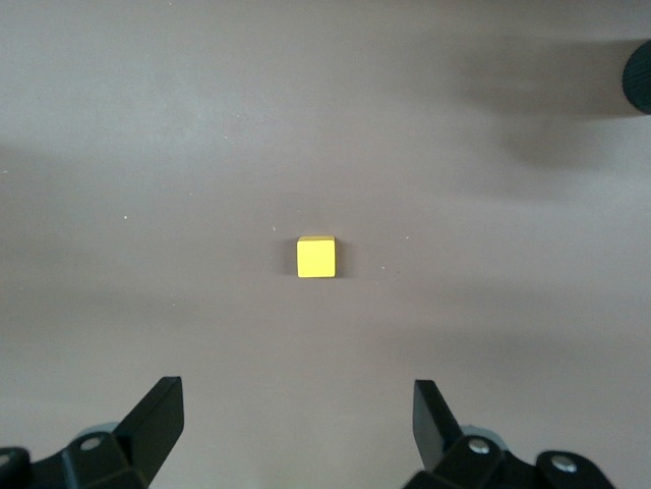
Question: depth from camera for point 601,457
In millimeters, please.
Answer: around 603 mm

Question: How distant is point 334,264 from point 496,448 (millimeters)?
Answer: around 424 mm

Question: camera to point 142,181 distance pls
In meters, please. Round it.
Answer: around 0.57 m

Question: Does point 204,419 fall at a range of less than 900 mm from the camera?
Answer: yes

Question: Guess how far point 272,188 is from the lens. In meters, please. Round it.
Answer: around 0.56 m

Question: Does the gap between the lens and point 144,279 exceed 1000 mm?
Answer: no

